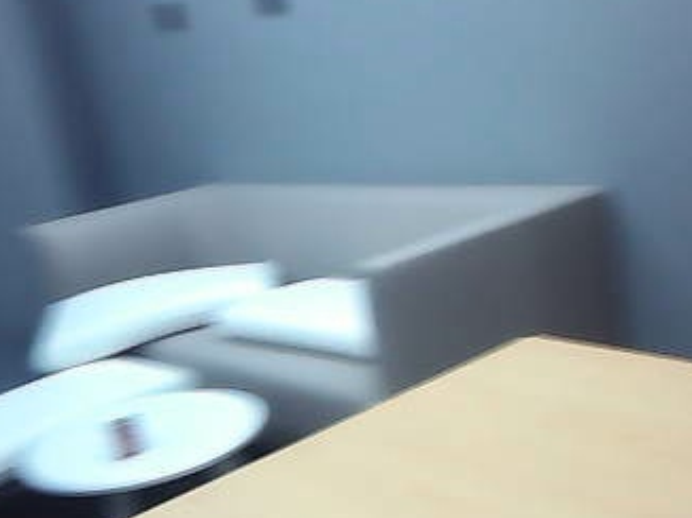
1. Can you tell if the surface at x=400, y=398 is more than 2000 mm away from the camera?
no
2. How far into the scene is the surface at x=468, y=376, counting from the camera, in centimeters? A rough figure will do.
Around 119 cm.
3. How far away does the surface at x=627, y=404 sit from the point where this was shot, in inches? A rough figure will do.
It's 41 in away.
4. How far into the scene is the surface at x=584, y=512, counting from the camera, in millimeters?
About 820 mm.
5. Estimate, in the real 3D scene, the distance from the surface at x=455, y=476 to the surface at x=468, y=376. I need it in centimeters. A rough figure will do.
Roughly 28 cm.
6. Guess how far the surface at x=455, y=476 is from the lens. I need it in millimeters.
Estimated at 923 mm.
